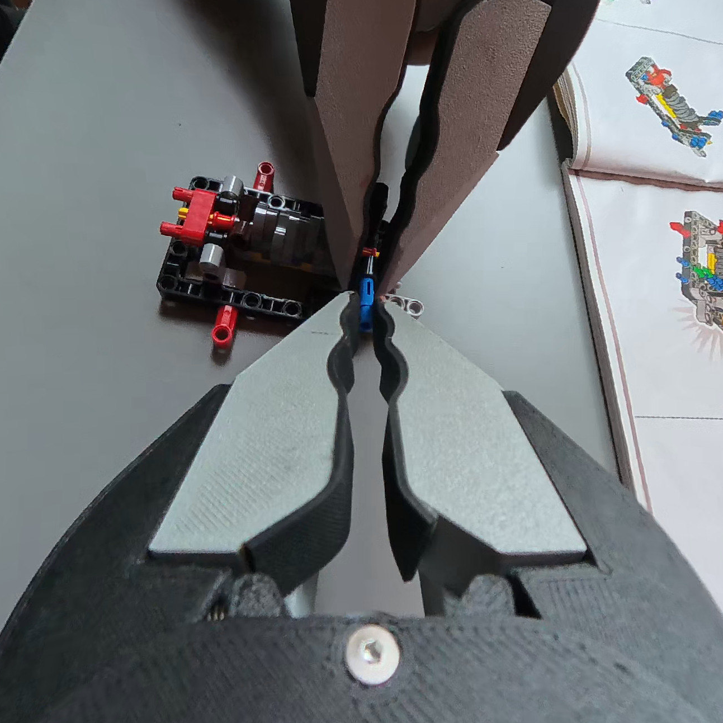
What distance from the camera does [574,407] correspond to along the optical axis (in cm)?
19.6

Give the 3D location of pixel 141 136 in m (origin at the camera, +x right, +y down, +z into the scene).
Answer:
(-0.100, -0.103, 0.204)

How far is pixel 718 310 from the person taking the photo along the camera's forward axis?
0.711 ft

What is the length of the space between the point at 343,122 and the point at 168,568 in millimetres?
125

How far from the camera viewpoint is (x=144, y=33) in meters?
0.222

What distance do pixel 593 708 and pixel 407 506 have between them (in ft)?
0.108

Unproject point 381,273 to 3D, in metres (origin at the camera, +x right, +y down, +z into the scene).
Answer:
(0.008, -0.032, 0.160)

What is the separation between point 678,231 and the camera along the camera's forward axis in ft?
0.755

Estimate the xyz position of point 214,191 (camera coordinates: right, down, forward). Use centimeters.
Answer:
(-6.2, -7.3, 19.0)

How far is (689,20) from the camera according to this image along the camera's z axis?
0.948 ft

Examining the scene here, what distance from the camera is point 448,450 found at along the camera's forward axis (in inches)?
3.21

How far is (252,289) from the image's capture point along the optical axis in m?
0.189

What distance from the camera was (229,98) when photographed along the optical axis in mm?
218

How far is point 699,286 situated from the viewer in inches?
8.65
